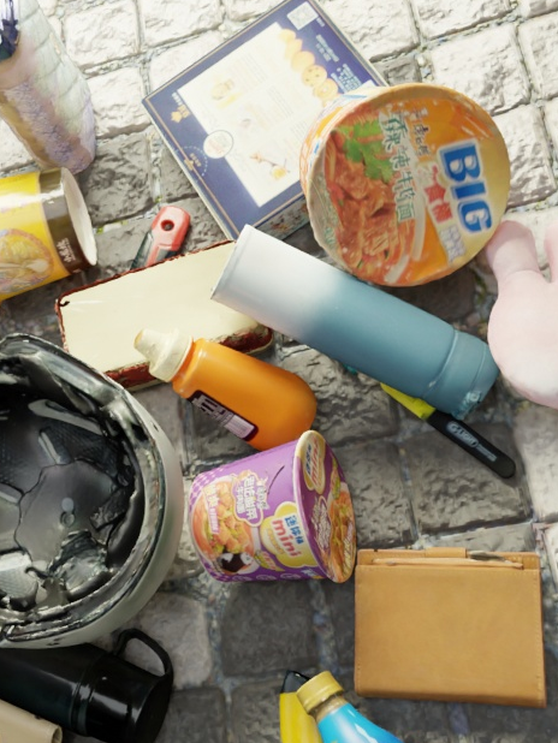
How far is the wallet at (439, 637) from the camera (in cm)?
78.7
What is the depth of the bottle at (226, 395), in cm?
85.4
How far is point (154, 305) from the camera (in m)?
0.872
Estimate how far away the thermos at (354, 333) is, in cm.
83.0
